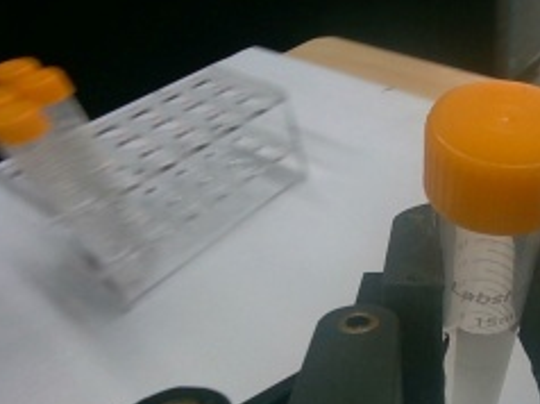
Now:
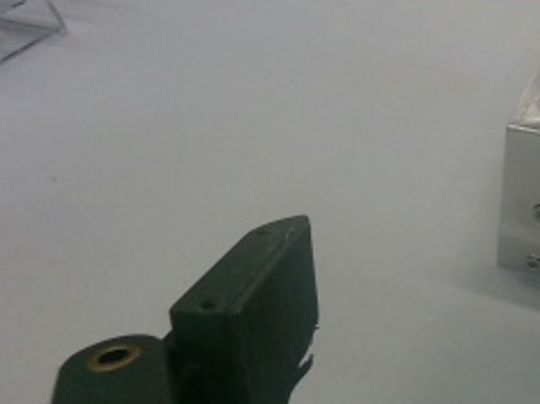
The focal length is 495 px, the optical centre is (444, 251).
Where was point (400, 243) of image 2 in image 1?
out of view
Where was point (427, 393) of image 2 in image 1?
out of view
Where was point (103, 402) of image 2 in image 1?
on the gripper
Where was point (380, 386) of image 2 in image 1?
out of view
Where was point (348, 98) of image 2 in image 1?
out of view
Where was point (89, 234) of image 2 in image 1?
out of view
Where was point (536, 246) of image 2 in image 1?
out of view
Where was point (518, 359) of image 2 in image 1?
out of view
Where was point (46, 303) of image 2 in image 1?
out of view
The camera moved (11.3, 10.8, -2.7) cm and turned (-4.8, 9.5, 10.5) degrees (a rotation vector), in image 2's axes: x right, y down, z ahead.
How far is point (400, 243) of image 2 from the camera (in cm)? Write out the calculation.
Same point in image 1: out of view, so can't triangulate
Estimated depth: about 22.7 cm
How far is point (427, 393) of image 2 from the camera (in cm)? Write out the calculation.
Same point in image 1: out of view, so can't triangulate
Estimated depth: about 18.0 cm
